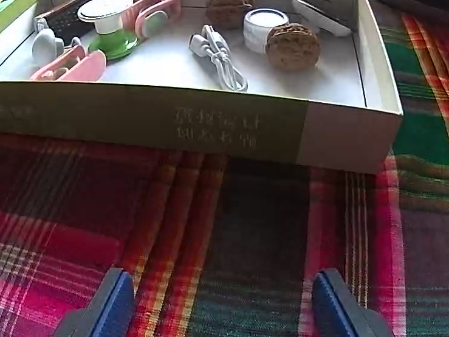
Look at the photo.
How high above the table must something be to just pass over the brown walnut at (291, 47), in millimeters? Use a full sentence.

The top of the brown walnut at (291, 47) is 26mm above the table.

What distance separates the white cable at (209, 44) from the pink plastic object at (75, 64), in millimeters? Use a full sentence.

From the white cable at (209, 44) to the pink plastic object at (75, 64) it is 77mm.

